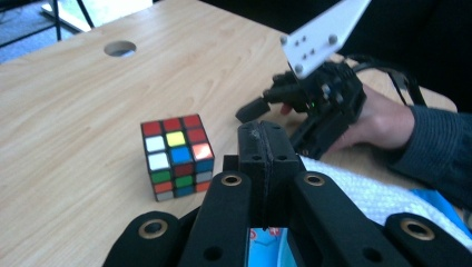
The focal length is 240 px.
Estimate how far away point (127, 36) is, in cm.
42.4
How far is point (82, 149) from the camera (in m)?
0.264
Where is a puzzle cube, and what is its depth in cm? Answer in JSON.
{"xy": [177, 147], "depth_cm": 21.1}
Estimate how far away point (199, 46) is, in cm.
42.6
